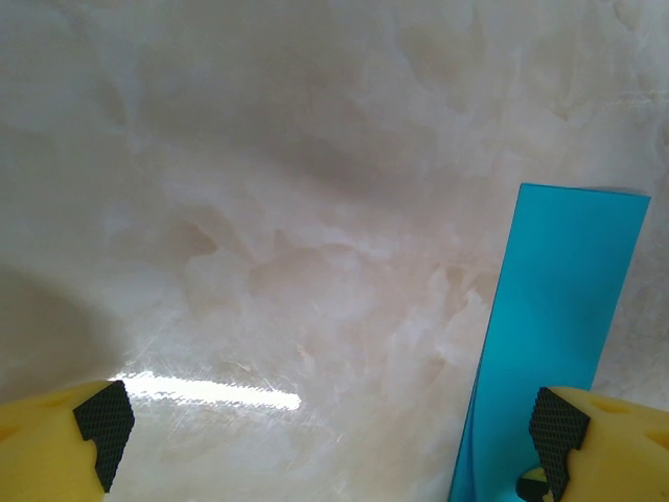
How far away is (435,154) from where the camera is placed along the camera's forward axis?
133 mm

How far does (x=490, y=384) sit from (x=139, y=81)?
0.588 feet

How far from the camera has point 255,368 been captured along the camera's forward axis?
123mm

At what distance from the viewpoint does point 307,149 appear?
0.365 feet

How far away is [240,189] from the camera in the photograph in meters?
0.106

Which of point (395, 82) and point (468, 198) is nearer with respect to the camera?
point (395, 82)

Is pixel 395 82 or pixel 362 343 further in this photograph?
pixel 362 343

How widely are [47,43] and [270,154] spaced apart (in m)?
0.051

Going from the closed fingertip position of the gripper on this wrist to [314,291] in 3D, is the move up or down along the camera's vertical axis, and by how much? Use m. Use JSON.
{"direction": "up", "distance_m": 0.023}

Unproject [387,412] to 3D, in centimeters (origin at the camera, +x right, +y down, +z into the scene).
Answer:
(2.3, 6.0, 15.7)

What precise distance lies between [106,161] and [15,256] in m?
0.027

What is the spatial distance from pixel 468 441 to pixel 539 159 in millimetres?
129

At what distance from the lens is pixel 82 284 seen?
94 millimetres

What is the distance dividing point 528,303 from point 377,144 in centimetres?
11.1

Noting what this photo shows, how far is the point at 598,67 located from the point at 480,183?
73mm

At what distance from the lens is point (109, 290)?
0.097 meters

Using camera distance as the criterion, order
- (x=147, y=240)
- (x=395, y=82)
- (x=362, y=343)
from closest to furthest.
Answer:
(x=147, y=240), (x=395, y=82), (x=362, y=343)

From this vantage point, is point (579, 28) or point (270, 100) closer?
point (270, 100)

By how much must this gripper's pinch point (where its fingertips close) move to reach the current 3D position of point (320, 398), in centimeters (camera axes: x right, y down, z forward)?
(-0.3, 1.4, 4.5)

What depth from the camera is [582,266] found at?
0.643 feet

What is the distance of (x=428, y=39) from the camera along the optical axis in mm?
120

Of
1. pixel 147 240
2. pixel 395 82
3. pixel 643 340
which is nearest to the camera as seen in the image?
pixel 147 240

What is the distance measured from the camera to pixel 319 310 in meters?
0.128

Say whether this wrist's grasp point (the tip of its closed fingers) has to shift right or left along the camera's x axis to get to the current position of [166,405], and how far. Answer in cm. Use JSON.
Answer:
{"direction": "left", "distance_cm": 4.5}

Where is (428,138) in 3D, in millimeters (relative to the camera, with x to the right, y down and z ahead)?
(32, -37, 130)

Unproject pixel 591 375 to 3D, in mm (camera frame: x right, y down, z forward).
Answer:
(152, 70, 234)

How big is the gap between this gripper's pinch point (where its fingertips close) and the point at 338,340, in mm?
42
